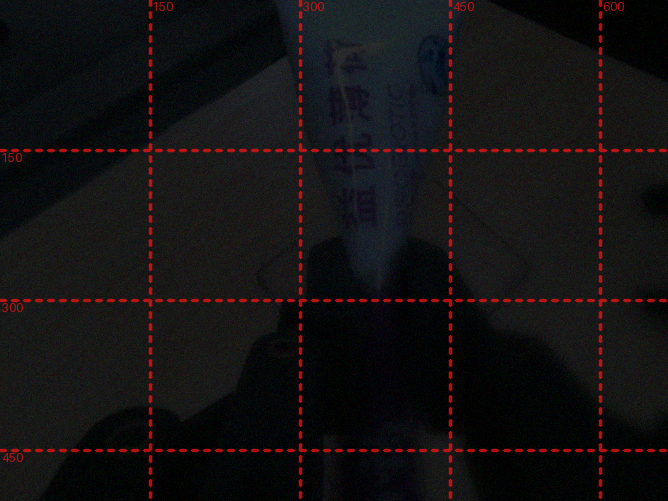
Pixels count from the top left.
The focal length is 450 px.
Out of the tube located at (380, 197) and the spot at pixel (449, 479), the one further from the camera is the spot at pixel (449, 479).
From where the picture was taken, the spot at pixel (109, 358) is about 31.8cm away.
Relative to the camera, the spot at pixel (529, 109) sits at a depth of 43.1cm.
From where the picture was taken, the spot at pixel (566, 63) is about 46.3cm away.
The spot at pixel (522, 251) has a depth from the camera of 35.2cm.
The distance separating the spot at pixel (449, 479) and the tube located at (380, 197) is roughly 24.5cm.
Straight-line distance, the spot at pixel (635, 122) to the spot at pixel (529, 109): 9.5cm.
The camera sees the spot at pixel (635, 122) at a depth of 42.0cm.
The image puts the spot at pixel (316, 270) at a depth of 9.0cm.
